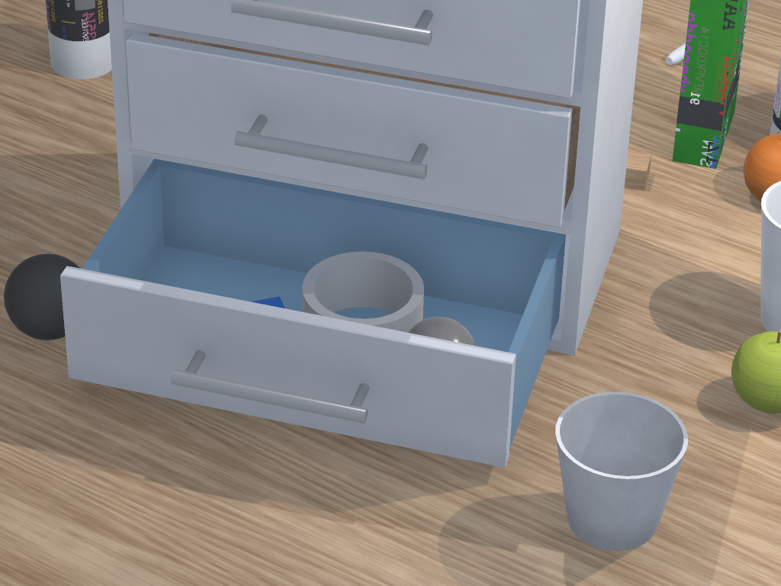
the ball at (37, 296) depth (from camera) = 1.76 metres.
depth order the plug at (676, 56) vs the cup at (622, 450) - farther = The plug.
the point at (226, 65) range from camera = 1.71 metres.
